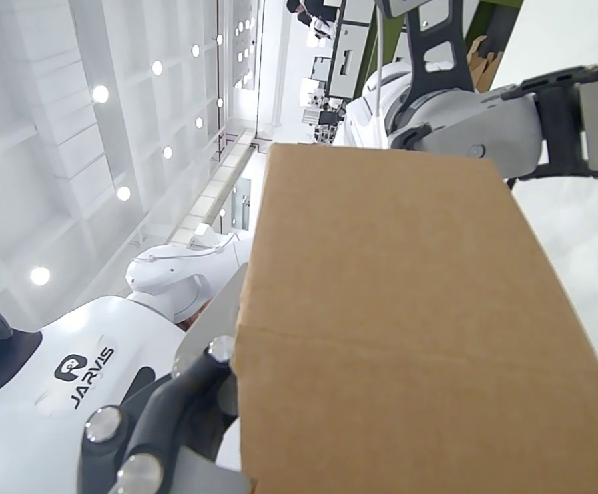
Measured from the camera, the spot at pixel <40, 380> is 306 mm away.
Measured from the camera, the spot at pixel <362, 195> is 89 mm away.
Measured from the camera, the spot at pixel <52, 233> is 4032 mm away.
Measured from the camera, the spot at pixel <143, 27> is 4722 mm away.
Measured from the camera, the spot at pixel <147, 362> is 364 mm away.
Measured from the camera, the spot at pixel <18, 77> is 3347 mm away.
